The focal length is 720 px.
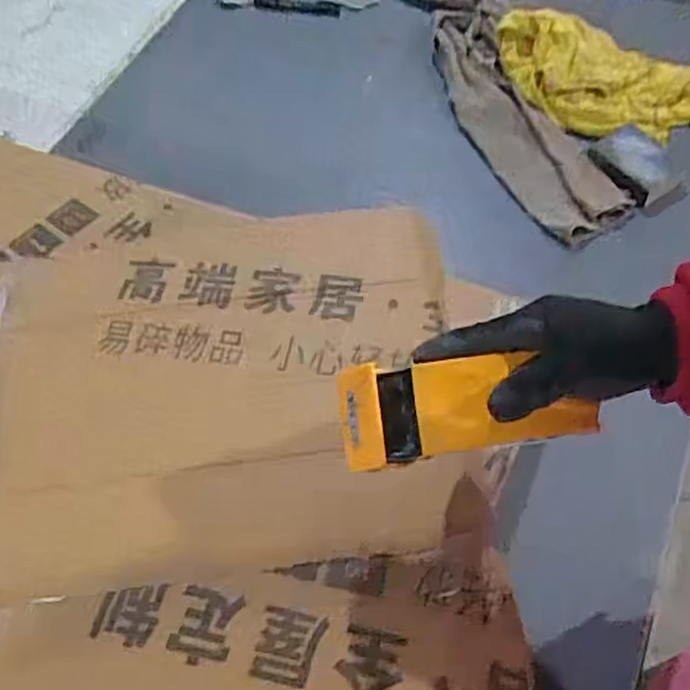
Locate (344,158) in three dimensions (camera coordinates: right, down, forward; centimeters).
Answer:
(0.2, -25.1, 104.3)

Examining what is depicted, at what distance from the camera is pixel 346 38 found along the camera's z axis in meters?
1.094

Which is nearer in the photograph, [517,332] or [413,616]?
[517,332]

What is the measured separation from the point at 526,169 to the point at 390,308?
37.2 cm

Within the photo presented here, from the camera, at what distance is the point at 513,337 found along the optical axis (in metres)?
0.436

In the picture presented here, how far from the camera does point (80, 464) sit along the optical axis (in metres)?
0.581

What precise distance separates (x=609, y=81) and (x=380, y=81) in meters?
0.305

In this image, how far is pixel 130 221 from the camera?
2.700 feet

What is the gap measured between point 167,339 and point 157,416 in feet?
0.246

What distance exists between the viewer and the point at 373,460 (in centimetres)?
44.2

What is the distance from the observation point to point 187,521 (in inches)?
20.99

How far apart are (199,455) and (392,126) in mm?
617

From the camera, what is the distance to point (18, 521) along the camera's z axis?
0.551 metres

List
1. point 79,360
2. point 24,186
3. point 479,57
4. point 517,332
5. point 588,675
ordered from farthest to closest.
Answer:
point 479,57 > point 24,186 > point 79,360 > point 588,675 > point 517,332

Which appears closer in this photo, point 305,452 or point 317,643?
point 317,643

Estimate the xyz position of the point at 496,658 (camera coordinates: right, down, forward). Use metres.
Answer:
(0.105, 0.216, 0.467)

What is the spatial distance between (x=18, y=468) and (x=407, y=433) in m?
0.326

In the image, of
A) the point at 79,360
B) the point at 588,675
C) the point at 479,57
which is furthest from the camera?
the point at 479,57

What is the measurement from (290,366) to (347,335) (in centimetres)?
5.6

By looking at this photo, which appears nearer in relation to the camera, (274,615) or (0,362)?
(274,615)

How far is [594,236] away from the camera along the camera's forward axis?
0.858 m

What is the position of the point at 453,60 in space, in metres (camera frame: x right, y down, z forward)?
(0.148, -0.373, 1.018)

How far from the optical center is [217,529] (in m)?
0.523
